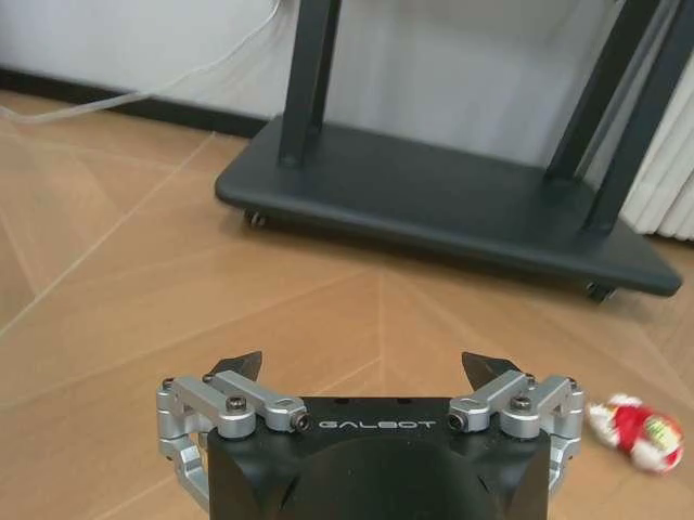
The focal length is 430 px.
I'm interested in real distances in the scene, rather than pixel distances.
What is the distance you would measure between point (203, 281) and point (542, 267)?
1.553 feet

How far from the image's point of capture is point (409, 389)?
18.35 inches

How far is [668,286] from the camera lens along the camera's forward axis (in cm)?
60.5

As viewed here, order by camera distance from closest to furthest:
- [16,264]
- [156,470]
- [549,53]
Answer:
[156,470], [16,264], [549,53]

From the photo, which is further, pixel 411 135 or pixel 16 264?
pixel 411 135

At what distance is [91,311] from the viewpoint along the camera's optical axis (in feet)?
1.57

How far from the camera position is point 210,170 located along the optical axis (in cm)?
84.2

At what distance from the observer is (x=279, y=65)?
924mm

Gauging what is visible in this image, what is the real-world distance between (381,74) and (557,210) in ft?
1.54

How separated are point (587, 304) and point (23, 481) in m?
0.74

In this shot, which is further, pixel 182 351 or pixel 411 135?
pixel 411 135

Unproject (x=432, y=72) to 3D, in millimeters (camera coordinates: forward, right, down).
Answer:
(914, 196, -416)

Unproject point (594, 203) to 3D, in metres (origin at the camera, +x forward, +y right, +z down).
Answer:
(0.695, 0.418, -0.101)

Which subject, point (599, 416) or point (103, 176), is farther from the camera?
point (103, 176)

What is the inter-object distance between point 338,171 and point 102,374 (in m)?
0.47

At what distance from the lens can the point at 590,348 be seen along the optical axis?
1.919 ft

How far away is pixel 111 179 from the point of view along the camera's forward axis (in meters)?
0.74

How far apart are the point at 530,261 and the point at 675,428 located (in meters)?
0.26

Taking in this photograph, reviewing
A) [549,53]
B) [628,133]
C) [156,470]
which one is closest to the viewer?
[156,470]

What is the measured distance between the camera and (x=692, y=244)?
0.97m

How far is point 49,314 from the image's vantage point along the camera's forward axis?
1.516ft

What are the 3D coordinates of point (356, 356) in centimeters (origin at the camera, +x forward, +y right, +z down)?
(49.4, 1.7, 10.8)

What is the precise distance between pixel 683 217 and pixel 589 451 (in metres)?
0.71
